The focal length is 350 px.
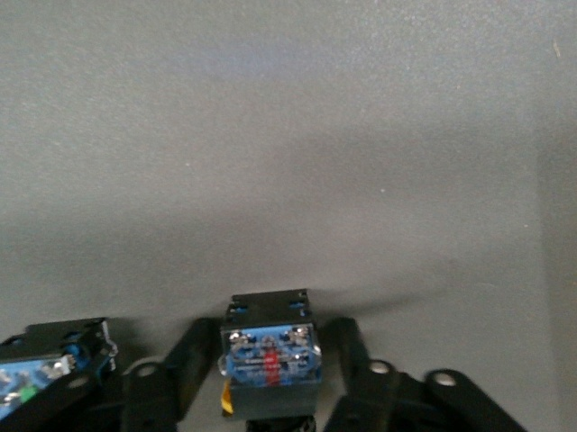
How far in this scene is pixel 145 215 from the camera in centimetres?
13.9

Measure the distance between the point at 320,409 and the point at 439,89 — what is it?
15.0 centimetres

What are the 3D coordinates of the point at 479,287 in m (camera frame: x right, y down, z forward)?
(0.083, 0.031, 0.153)

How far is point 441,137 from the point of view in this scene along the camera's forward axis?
137 millimetres

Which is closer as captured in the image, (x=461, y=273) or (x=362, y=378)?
(x=362, y=378)

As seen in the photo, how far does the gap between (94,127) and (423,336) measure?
0.162 metres

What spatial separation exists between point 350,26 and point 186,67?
0.062 metres

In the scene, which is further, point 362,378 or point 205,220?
point 205,220

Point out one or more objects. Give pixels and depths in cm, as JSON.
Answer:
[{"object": "yellow button", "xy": [227, 398], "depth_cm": 13.8}]

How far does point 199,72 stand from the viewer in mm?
127

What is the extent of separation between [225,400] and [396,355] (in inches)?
3.06

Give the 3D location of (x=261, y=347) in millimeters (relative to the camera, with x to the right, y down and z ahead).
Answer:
(-11, 47, 126)

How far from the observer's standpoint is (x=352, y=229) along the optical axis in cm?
14.4

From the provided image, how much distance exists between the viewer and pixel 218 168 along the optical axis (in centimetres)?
13.6

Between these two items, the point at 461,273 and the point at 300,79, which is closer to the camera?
the point at 300,79

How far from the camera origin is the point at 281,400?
0.426 ft

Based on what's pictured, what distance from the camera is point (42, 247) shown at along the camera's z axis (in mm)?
140

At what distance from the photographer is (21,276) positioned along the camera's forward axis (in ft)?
0.469
